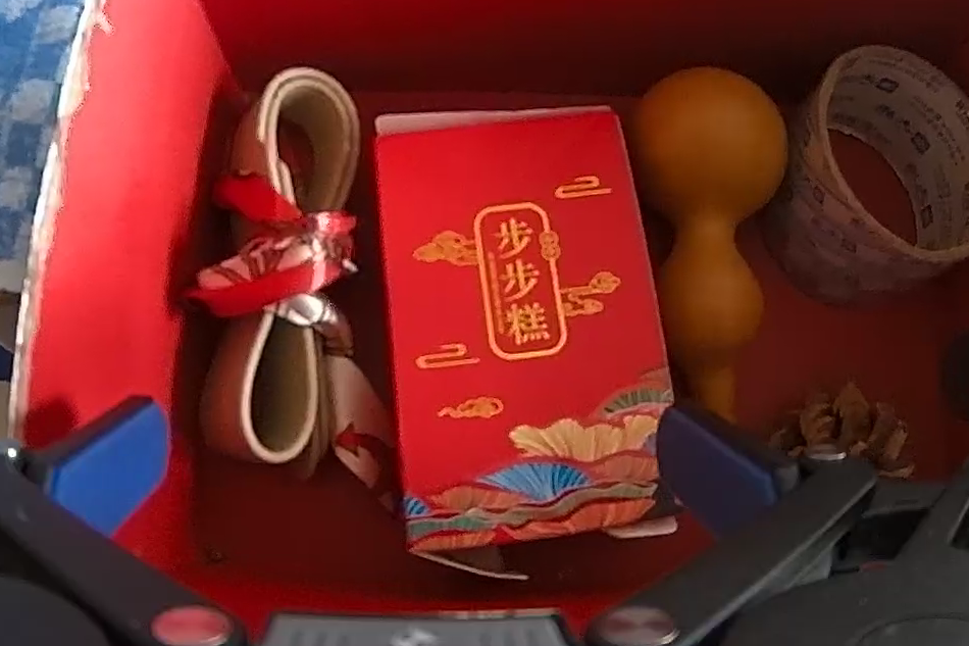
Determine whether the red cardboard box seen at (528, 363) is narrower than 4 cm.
No.
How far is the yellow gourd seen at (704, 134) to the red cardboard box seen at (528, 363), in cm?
9.3
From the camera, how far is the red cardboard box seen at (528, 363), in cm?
21.1
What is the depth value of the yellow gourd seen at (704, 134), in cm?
22.9
